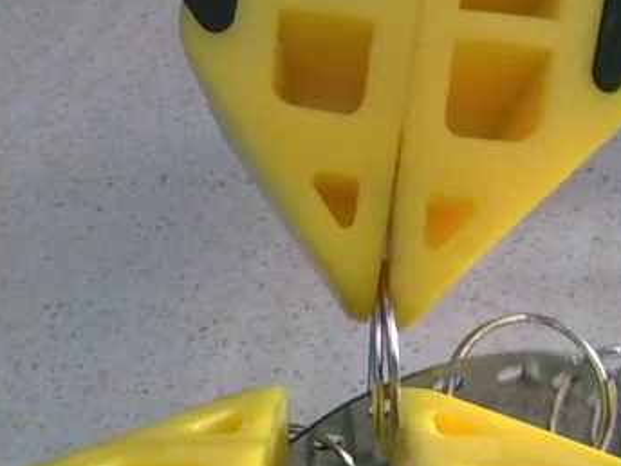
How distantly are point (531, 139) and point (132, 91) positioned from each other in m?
0.489

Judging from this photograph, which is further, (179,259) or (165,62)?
(165,62)

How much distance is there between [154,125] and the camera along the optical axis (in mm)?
501

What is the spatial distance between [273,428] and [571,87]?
0.162 ft

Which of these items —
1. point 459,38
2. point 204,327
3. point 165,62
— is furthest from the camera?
point 165,62

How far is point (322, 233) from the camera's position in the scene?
0.253 feet

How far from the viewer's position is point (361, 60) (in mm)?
77

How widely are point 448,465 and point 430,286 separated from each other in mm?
18

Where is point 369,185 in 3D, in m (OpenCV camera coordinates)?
(0.006, -0.005, 0.075)

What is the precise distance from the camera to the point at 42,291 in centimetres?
44.2

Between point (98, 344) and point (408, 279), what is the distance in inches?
14.36

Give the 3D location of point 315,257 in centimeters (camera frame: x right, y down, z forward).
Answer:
(0.1, 0.3, 8.0)

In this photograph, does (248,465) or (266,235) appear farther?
(266,235)

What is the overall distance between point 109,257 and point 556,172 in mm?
401

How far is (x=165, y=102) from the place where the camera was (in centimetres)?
51.3

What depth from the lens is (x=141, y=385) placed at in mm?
392

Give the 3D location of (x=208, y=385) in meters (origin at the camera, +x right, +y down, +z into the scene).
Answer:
(-0.054, 0.080, 0.384)

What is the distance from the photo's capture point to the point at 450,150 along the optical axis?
0.244 ft

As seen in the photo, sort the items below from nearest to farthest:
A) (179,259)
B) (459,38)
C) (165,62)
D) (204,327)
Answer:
(459,38), (204,327), (179,259), (165,62)

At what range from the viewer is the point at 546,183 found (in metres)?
0.076

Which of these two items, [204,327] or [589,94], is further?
[204,327]

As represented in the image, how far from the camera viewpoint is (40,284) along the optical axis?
1.463 ft

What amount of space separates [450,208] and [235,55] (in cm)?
2.9
